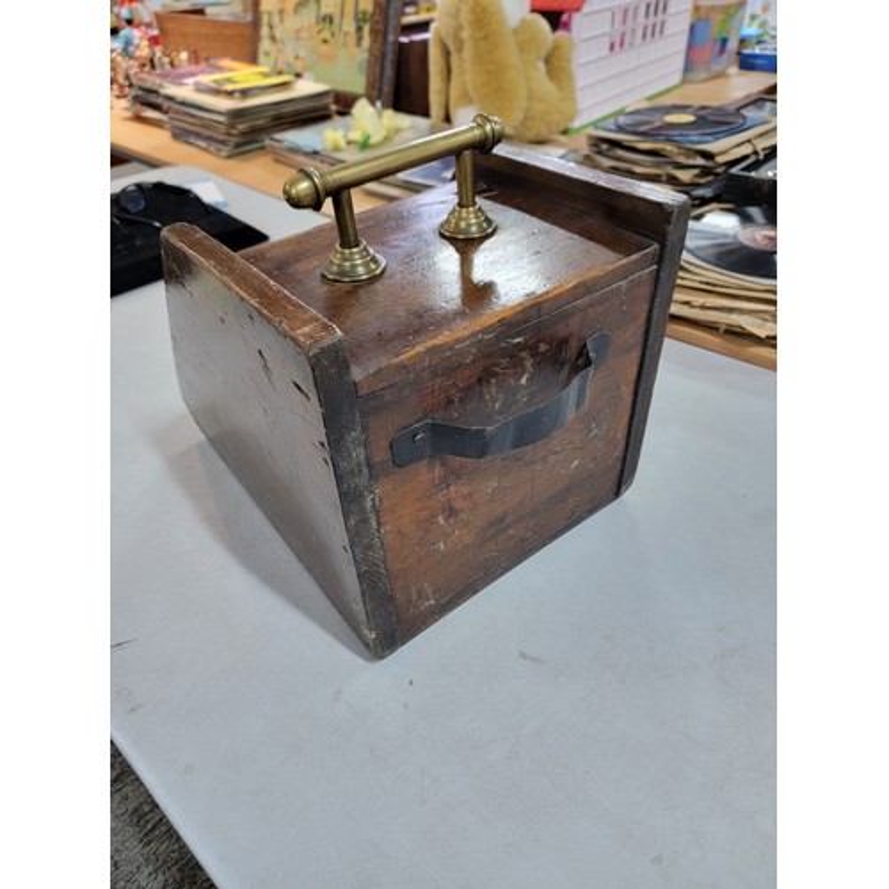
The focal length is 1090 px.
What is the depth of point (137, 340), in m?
1.24
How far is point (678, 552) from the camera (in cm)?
95.3
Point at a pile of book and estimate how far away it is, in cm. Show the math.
Pixel: (230, 104)
Opposite edges: (130, 102), (331, 105)
Apparent size = sqrt((331 - 130)**2 + (105 - 102)**2) = 201 px
Real size ~ 30.8 cm
Depth = focal length * real size / apparent size = 1090 * 30.8 / 201 = 167.0 cm
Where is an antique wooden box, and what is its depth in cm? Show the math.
Pixel: (431, 377)
Opposite edges: (235, 473), (680, 249)
Apparent size = sqrt((680 - 235)**2 + (473 - 249)**2) = 498 px
Real size ~ 39.7 cm
Depth = focal length * real size / apparent size = 1090 * 39.7 / 498 = 86.9 cm
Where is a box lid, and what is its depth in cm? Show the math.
Pixel: (450, 278)
Opposite edges: (297, 299), (653, 246)
Apparent size = sqrt((653 - 297)**2 + (299 - 246)**2) = 360 px
Real size ~ 28.5 cm
Depth = focal length * real size / apparent size = 1090 * 28.5 / 360 = 86.3 cm
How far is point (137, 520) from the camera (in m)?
1.01
